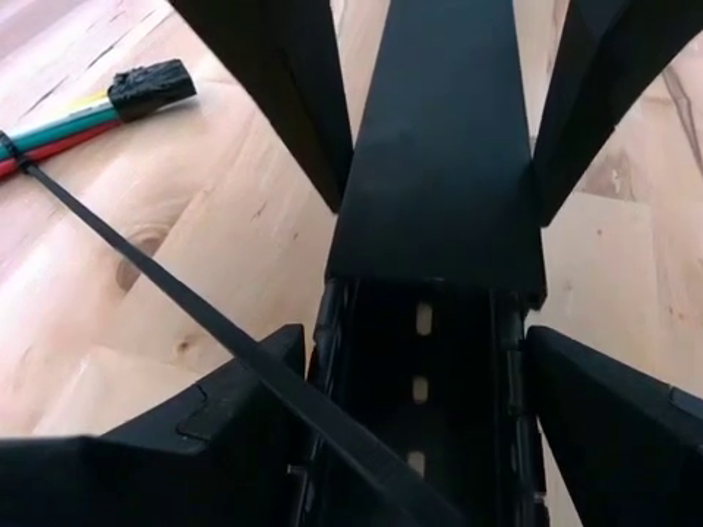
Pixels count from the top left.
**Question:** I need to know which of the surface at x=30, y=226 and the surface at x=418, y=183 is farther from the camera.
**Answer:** The surface at x=30, y=226

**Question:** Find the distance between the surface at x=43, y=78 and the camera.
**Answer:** 0.252 m

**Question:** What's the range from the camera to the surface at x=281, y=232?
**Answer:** 0.183 m

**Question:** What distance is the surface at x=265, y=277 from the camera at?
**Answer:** 0.170 m

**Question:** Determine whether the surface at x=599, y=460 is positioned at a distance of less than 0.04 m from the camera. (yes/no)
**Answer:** No

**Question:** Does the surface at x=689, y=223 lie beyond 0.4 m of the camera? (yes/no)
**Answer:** No

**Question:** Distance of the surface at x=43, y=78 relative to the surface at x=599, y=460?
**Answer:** 0.295 m

